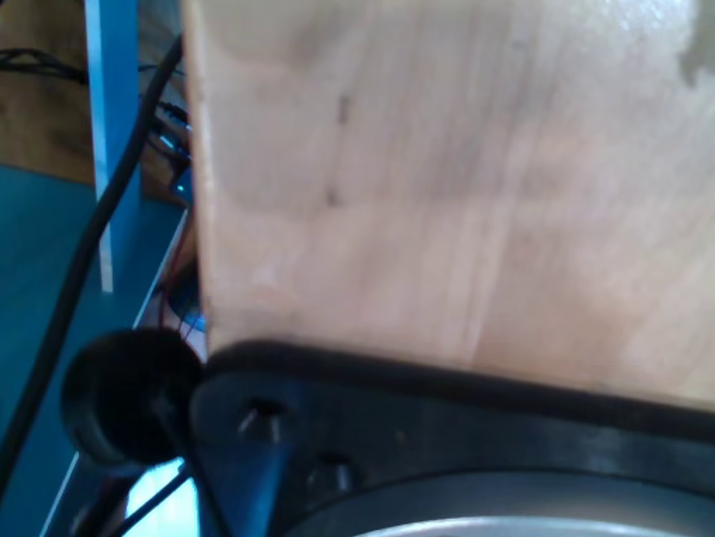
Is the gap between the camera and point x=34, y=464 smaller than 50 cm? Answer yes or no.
No.
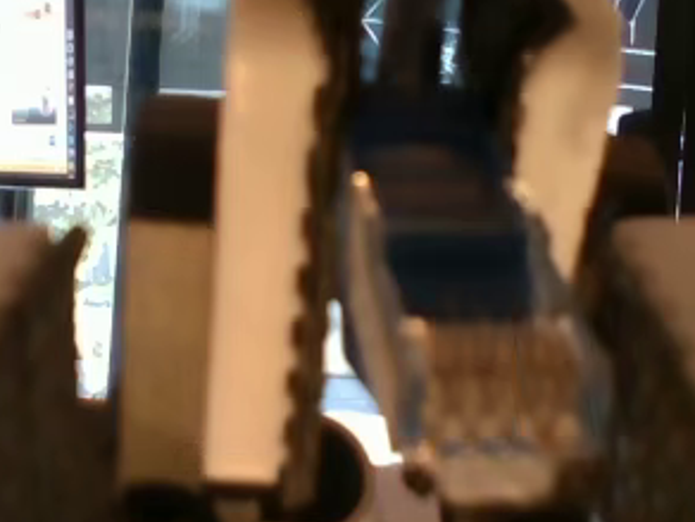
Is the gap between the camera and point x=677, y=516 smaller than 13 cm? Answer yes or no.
Yes.
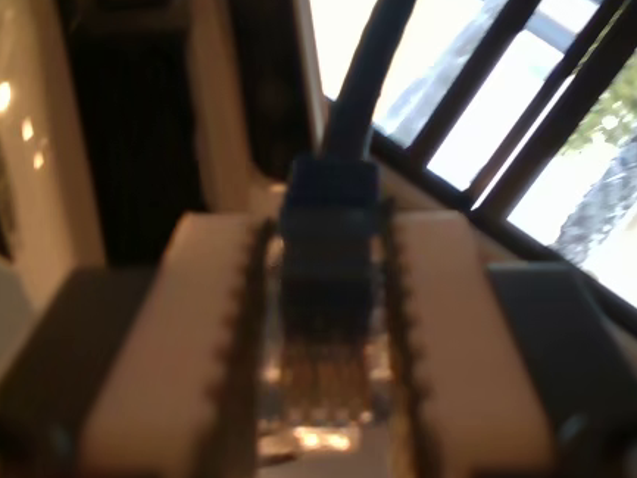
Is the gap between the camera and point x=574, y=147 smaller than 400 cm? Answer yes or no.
Yes.
